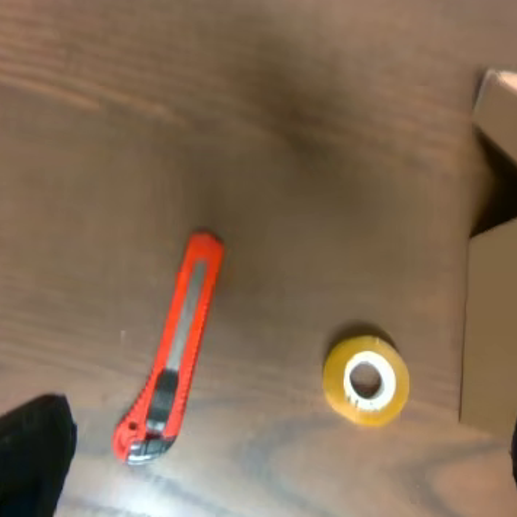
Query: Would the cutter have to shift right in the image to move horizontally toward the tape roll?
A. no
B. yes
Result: B
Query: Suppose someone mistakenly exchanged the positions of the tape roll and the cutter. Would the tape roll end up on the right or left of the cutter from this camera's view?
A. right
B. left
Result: B
